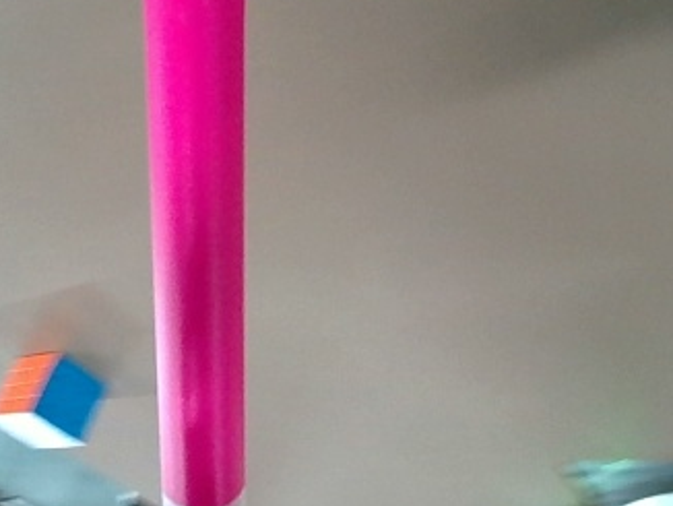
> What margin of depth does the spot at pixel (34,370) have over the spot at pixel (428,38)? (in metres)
0.341 m
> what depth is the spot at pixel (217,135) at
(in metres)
0.104 m
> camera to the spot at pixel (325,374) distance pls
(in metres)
0.562 m
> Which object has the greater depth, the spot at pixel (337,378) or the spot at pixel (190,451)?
The spot at pixel (337,378)
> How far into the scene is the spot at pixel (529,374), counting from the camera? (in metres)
0.494 m
